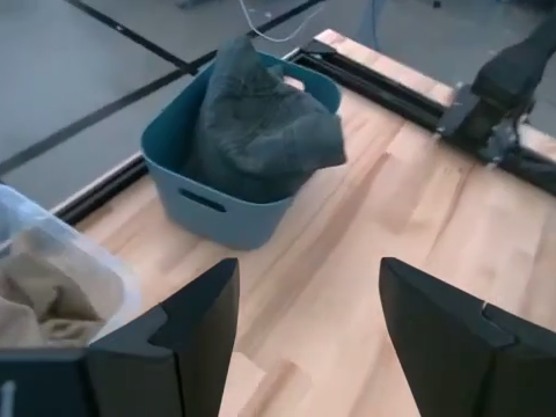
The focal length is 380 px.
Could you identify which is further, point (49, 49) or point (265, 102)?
point (49, 49)

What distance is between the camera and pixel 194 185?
1.282 ft

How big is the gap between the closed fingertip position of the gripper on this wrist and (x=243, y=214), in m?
0.303

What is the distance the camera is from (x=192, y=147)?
0.490 meters

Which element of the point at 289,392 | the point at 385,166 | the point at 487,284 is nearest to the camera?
the point at 289,392

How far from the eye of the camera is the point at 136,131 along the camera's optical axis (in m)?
1.712

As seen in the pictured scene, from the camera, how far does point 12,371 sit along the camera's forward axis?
34 mm

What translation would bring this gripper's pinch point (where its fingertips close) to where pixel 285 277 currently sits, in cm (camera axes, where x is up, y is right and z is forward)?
(-6.6, -0.1, 36.0)

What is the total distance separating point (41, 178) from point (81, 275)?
1.419 meters

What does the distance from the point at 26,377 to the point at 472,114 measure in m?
0.743

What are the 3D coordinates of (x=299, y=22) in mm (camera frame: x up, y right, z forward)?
(1273, 145, 2572)

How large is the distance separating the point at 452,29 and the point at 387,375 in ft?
10.337

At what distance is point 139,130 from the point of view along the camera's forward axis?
67.76 inches

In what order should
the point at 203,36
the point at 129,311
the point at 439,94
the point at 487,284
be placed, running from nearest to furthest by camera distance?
the point at 129,311 < the point at 487,284 < the point at 439,94 < the point at 203,36

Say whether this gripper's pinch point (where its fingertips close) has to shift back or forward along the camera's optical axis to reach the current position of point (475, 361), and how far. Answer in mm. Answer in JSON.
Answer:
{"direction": "back", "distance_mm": 47}

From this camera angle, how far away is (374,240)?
20.80 inches

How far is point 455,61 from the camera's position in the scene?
101.13 inches

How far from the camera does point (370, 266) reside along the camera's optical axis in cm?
49.9

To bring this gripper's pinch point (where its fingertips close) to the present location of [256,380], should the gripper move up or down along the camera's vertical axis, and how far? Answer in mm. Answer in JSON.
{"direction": "down", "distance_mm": 159}

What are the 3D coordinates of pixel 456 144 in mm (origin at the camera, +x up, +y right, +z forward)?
(117, 327, 685)

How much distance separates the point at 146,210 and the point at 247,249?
5.67 inches

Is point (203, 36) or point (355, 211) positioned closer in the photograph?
point (355, 211)

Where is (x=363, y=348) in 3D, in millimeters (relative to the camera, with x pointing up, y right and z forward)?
(-161, 98, 428)

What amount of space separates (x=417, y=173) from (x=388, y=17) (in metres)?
2.648

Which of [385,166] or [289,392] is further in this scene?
[385,166]

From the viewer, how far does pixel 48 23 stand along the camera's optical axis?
6.996ft

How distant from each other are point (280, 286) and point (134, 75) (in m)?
1.857
